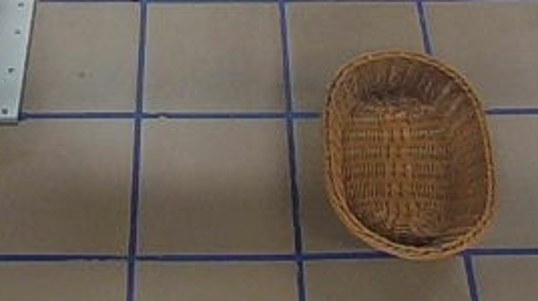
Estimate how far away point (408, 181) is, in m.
1.102
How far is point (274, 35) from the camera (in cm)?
126.1
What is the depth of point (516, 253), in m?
1.059
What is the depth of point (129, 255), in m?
1.063
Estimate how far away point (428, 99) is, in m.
1.165
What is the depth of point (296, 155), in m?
1.145
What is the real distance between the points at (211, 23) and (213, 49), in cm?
5.3
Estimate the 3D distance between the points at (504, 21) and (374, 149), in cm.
36.8
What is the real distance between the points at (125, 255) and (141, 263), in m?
0.027
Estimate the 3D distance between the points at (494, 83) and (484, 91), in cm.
2.9
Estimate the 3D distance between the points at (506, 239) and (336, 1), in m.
0.501
